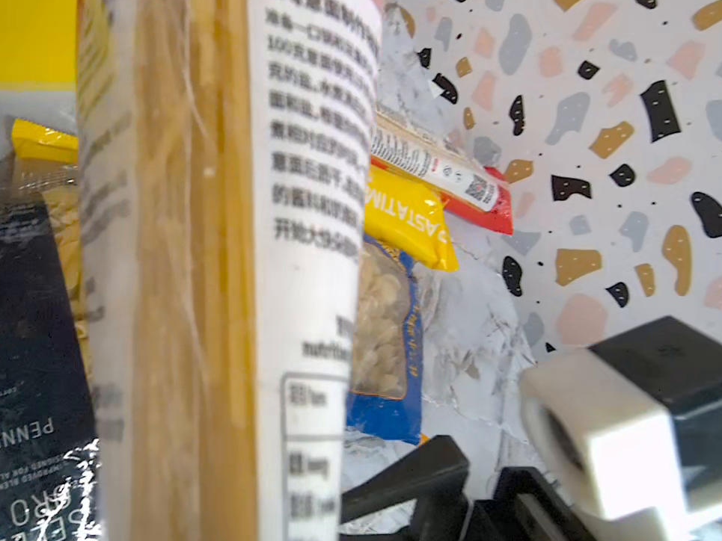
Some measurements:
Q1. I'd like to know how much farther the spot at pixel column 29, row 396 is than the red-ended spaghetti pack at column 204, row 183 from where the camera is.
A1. About 159 millimeters.

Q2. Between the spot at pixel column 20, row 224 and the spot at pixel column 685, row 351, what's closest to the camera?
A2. The spot at pixel column 685, row 351.

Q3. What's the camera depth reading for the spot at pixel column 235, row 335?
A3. About 62 millimeters.

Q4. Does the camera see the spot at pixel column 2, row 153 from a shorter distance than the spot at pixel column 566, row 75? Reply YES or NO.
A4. YES.

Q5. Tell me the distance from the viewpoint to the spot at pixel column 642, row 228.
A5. About 629 millimeters.

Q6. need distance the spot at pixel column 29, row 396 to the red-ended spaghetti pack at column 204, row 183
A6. About 227 millimeters.

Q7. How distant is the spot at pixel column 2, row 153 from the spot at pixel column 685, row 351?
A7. About 375 millimeters.

